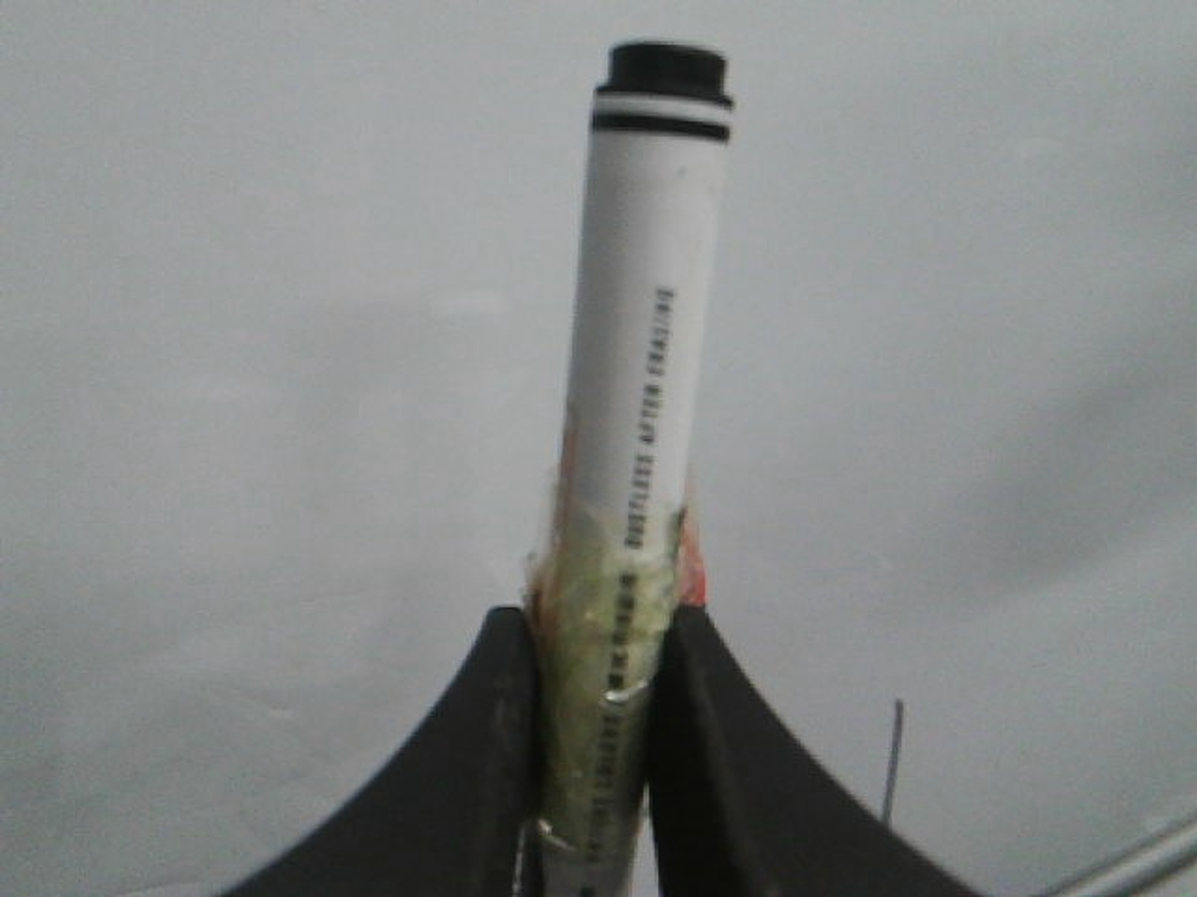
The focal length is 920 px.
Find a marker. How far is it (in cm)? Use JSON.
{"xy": [605, 587], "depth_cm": 9.9}
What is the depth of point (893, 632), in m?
0.275
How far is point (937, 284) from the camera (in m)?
0.247
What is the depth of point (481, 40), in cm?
18.1
